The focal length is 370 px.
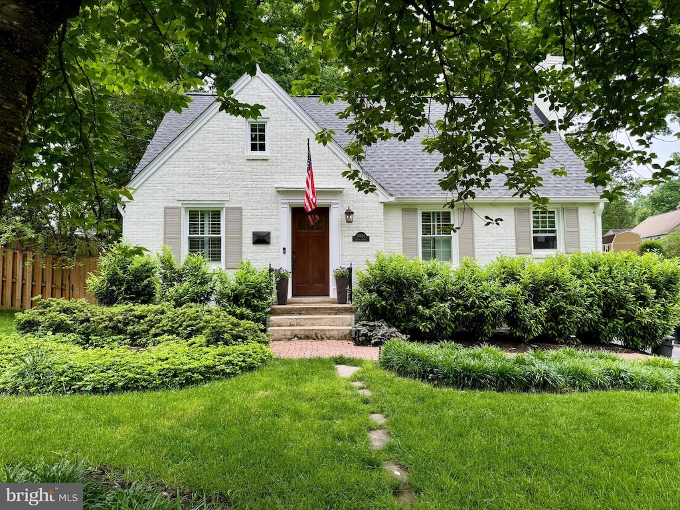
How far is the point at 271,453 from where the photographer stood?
9.41 feet

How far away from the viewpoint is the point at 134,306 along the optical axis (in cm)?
743

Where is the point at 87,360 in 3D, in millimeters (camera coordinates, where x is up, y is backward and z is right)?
(-1411, -4961, -3378)

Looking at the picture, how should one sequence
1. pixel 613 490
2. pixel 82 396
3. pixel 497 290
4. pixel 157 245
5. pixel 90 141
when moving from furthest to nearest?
pixel 157 245
pixel 497 290
pixel 82 396
pixel 90 141
pixel 613 490

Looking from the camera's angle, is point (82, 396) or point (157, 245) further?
point (157, 245)

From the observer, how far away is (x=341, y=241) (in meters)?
10.0

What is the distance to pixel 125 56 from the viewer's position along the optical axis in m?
3.00

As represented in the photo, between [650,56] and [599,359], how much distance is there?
437 centimetres

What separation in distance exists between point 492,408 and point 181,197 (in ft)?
28.9

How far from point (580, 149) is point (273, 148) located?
817 centimetres

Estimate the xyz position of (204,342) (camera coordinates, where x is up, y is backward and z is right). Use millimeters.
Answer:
(-1414, -5992, -2199)

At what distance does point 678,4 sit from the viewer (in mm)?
2514

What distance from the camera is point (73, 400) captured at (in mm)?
4016

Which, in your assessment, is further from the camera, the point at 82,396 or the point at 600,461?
the point at 82,396

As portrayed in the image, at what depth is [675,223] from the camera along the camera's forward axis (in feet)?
101

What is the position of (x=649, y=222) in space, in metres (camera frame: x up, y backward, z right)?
(3.32, -37.34, 31.19)

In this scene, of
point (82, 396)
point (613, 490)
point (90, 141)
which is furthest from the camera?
point (82, 396)

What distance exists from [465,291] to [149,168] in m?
8.37

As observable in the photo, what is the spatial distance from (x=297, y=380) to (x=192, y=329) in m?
2.75

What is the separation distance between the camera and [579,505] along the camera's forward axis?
7.48ft

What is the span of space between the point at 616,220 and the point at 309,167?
42949 millimetres

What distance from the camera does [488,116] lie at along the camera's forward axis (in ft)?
10.9

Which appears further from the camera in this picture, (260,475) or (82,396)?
(82,396)
